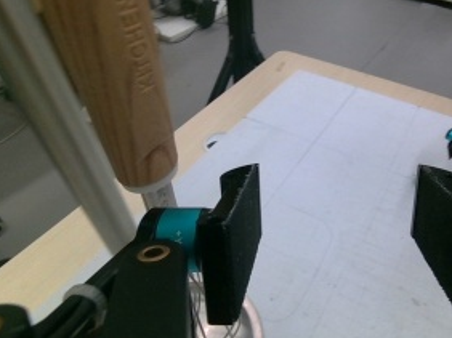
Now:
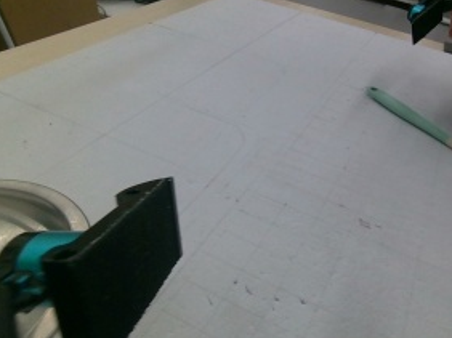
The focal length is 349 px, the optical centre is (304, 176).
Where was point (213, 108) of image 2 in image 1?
[307, 205]
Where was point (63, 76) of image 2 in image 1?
[202, 181]
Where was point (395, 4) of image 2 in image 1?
[430, 0]
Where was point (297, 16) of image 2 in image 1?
[353, 94]
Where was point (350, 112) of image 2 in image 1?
[402, 202]
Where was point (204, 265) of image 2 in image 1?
[323, 333]
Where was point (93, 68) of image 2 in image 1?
[219, 171]
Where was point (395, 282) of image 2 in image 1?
out of view
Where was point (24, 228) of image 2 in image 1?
hidden
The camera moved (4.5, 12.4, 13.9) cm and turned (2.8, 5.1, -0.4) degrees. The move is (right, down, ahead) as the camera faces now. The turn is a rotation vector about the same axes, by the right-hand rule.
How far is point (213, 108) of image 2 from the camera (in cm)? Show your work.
Same point in image 1: (307, 205)
Lens distortion: small
Without the rotation = (307, 205) rotated by (-2.8, -5.1, 0.4) degrees = (276, 222)
Disparity in y = 222 - 108 = 114 px
Pixels from centre = 222 - 176 = 46 px
Depth = (focal length · move down - pixels from centre · move ahead) / disparity = (349 · 12.4 - 46 · 13.9) / 114 = (4327.6 - 639.4) / 114 = 3688.2 / 114 = 32.4 cm
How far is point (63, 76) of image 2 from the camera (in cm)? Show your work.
Same point in image 1: (202, 181)
Lens distortion: small
Without the rotation = (202, 181) rotated by (-2.8, -5.1, 0.4) degrees = (167, 198)
Disparity in y = 198 - 76 = 122 px
Pixels from centre = 198 - 176 = 22 px
Depth = (focal length · move down - pixels from centre · move ahead) / disparity = (349 · 12.4 - 22 · 13.9) / 122 = (4327.6 - 305.8) / 122 = 4021.8 / 122 = 33.0 cm
